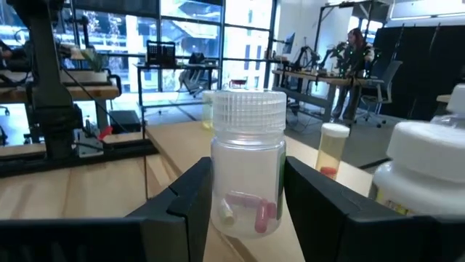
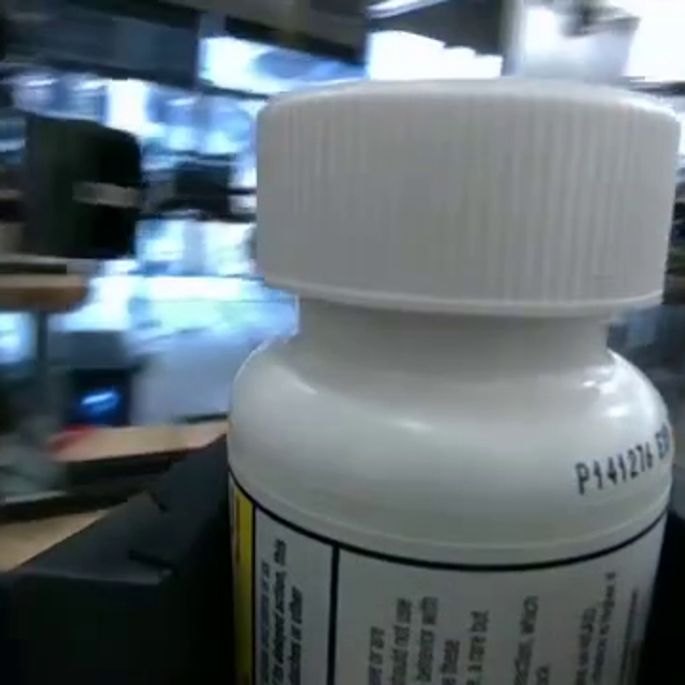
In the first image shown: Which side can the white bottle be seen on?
right

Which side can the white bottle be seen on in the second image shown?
right

